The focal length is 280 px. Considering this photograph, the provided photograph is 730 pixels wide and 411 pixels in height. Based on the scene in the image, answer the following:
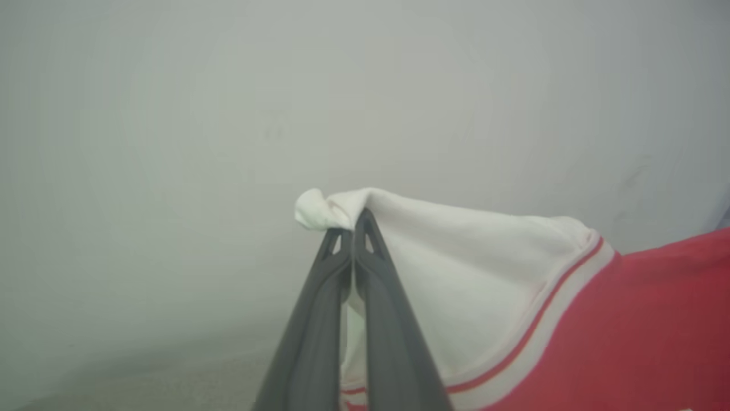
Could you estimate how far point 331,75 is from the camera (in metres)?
0.364

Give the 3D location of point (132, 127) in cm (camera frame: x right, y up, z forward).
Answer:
(-29.3, 8.8, 34.3)

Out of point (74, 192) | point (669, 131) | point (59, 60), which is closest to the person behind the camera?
point (59, 60)

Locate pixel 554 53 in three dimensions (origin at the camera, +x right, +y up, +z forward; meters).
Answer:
(0.286, 0.214, 0.406)

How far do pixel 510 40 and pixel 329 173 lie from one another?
0.321 metres

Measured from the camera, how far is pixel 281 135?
1.249ft

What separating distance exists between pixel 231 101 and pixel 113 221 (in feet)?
0.816

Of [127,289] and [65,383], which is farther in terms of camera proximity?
[127,289]

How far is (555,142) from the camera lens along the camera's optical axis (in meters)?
0.466

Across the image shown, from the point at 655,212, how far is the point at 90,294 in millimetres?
1096

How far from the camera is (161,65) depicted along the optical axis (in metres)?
0.325

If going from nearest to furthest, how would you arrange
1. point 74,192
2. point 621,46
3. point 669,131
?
point 74,192, point 621,46, point 669,131

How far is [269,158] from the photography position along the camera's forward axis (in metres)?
0.390

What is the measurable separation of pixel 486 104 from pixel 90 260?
0.643 metres

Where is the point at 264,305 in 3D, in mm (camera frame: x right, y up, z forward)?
(-172, -192, 486)

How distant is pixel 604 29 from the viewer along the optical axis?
0.404 meters

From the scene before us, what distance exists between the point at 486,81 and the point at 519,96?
0.207 ft

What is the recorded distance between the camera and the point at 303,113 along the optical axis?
0.375m

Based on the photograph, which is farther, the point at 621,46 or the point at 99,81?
the point at 621,46

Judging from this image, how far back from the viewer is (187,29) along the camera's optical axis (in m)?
0.315

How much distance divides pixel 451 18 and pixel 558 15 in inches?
6.53

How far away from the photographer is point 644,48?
429 mm

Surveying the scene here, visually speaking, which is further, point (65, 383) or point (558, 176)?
point (558, 176)
